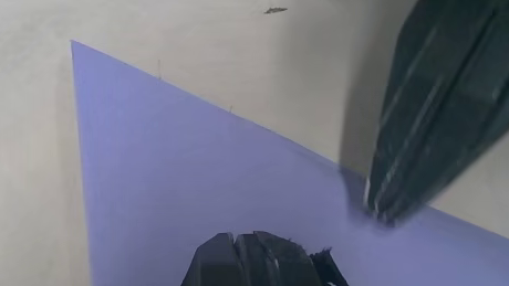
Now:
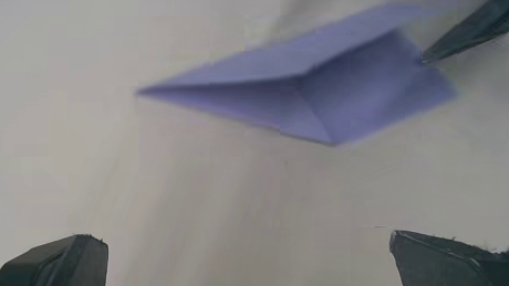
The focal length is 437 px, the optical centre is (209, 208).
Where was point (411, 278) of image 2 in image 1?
on the gripper
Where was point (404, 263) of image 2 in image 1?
on the gripper
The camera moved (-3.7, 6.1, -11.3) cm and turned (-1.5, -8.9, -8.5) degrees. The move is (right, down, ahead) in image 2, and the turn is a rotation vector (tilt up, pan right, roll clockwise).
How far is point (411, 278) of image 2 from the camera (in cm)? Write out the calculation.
Same point in image 1: it moves with the camera, so can't triangulate
Estimated depth ≈ 9.4 cm
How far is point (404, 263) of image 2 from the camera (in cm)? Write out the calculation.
Same point in image 1: it moves with the camera, so can't triangulate
Estimated depth ≈ 9.7 cm
